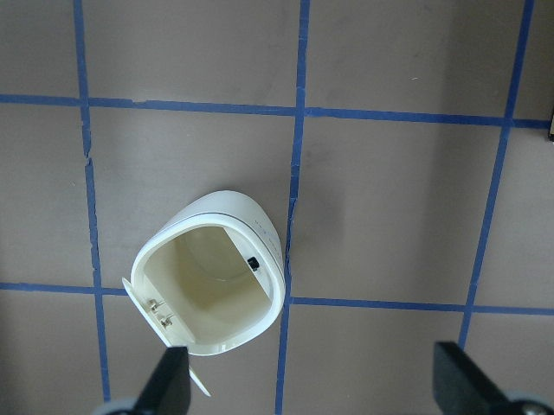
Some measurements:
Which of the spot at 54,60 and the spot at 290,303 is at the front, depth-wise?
The spot at 54,60.
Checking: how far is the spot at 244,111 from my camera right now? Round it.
45 cm.
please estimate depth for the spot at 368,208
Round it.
48 cm.
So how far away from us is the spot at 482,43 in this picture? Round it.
43 cm.
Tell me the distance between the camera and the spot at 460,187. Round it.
47 cm.
